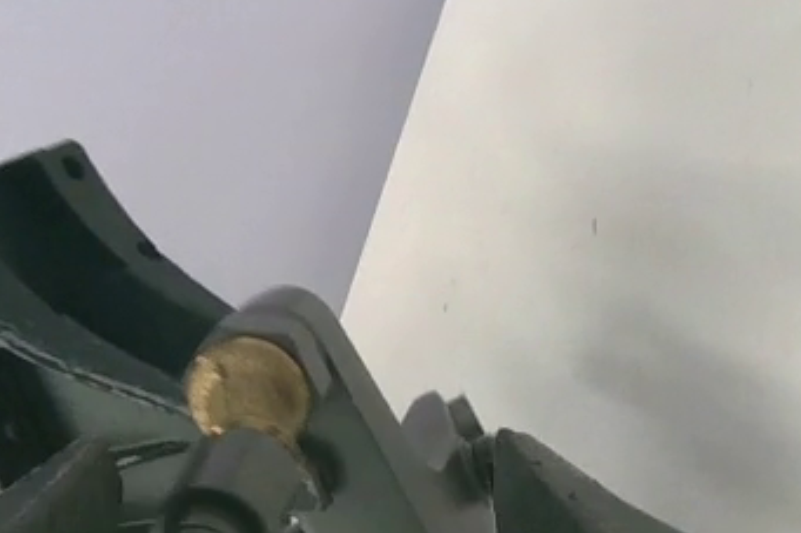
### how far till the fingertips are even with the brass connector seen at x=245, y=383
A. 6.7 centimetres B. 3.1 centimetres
B.

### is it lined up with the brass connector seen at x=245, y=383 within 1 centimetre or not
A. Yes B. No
B.

